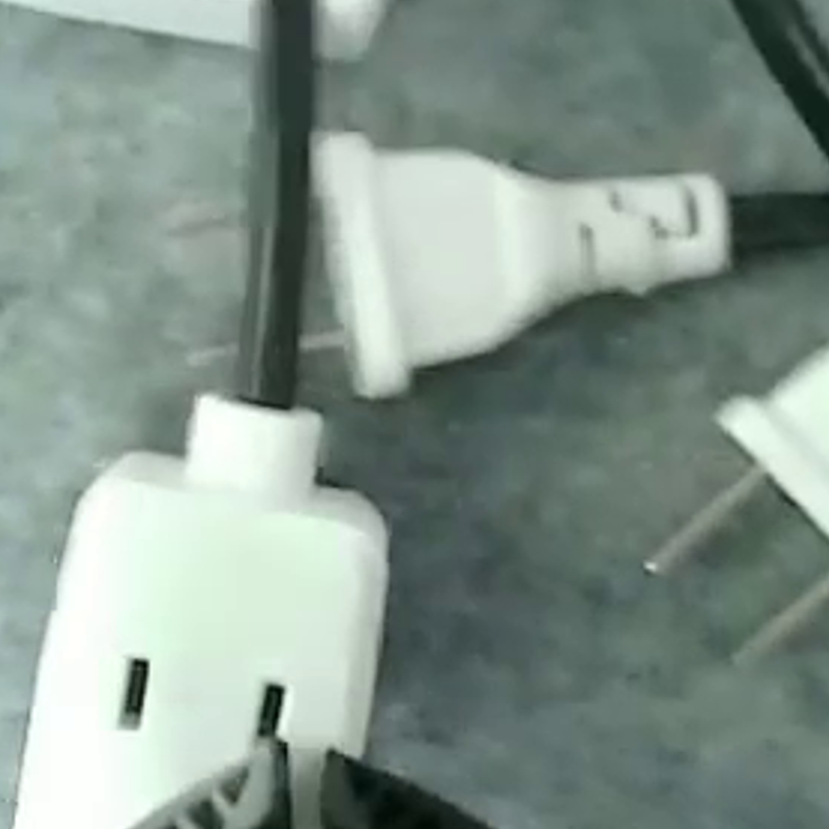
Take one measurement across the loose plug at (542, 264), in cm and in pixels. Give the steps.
Actual span ≈ 3.7 cm
Opposite edges: (327, 264), (728, 264)
Span in the image = 728 − 327 = 401 px
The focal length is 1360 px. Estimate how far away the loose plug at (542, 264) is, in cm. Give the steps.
Depth = focal length × actual span ÷ span in the image = 1360 × 3.7 ÷ 401 = 12.5 cm
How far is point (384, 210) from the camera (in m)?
0.116
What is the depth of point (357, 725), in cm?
11.9
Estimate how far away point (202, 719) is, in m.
0.117
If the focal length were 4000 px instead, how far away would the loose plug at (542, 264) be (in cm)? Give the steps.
Depth = focal length × actual span ÷ span in the image = 4000 × 3.7 ÷ 401 = 36.9 cm
